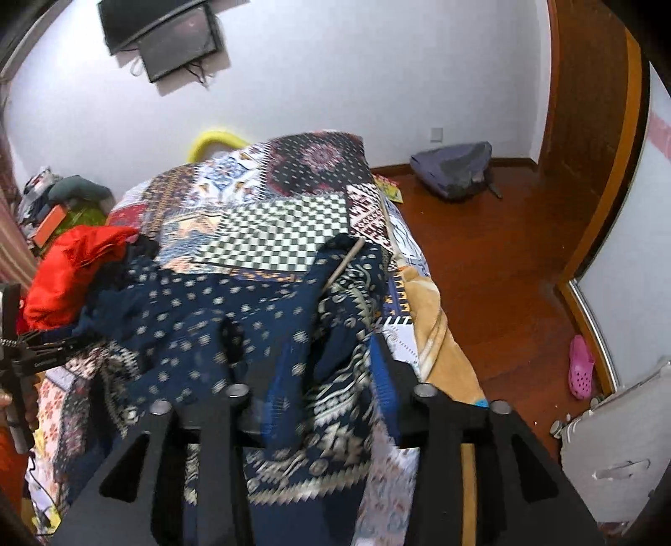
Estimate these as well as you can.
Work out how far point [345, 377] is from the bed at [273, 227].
Around 33.9 centimeters.
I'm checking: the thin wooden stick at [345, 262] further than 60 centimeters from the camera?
No.
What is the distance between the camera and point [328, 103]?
Around 111.1 centimeters.
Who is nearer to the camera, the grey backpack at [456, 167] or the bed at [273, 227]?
The bed.
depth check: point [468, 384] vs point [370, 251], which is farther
Point [370, 251].
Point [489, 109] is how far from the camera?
Around 109.6 centimeters.
